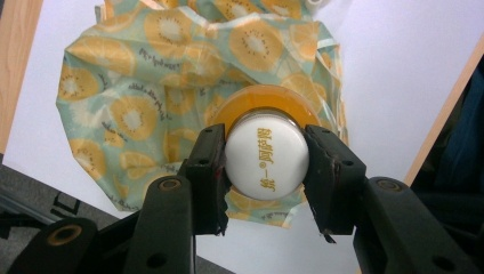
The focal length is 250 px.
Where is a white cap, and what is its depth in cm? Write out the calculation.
Pixel: (266, 147)
Edge pixels: (264, 113), (269, 199)
Size in pixels = sqrt((269 - 264)**2 + (199 - 113)**2) = 86 px
True size ~ 3.3 cm
Distance from the camera = focal length * true size / size in pixels = 250 * 3.3 / 86 = 9.6 cm
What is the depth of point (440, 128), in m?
0.294
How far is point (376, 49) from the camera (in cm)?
27.8
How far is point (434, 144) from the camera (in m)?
0.369
